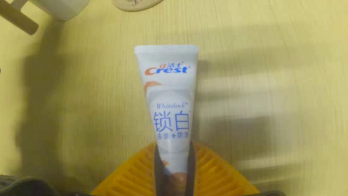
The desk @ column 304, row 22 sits six inches from the camera.
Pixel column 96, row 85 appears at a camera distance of eight inches.
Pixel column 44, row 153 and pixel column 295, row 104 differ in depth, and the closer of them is pixel column 295, row 104.
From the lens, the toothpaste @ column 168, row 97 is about five inches away.
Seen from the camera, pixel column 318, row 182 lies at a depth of five inches.
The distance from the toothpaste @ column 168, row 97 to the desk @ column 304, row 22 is six inches.
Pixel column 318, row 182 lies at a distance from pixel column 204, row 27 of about eight inches.
